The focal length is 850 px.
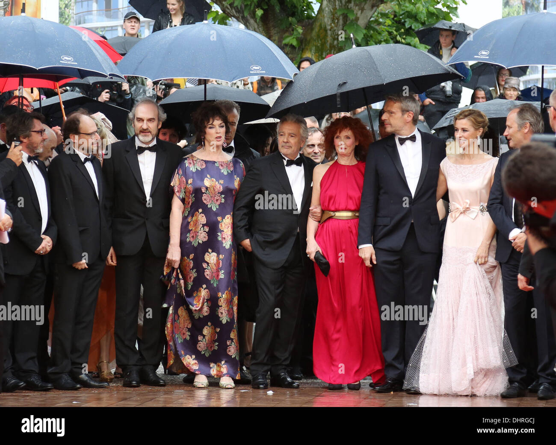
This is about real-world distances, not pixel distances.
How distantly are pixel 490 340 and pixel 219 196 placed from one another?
2.68 m

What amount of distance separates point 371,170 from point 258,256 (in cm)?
127

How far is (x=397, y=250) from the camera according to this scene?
7.35m

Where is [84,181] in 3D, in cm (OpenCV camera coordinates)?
(-173, -37, 759)

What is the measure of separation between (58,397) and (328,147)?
325cm

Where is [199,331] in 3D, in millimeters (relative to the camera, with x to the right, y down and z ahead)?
(-710, 994, 7723)

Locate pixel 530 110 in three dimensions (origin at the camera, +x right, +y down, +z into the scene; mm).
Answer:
(2157, -960, 7266)

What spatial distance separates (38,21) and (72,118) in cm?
92

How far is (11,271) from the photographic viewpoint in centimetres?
726

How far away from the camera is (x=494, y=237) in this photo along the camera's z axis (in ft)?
24.2

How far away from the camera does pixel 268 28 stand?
13.4 m

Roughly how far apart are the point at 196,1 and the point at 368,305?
6.53m

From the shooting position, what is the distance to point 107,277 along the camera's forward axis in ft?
27.1

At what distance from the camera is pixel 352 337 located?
755 centimetres

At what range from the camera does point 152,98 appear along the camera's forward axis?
1145cm

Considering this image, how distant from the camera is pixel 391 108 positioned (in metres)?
7.57

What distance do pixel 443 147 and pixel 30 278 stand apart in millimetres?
3838

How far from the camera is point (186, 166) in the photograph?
7680 millimetres
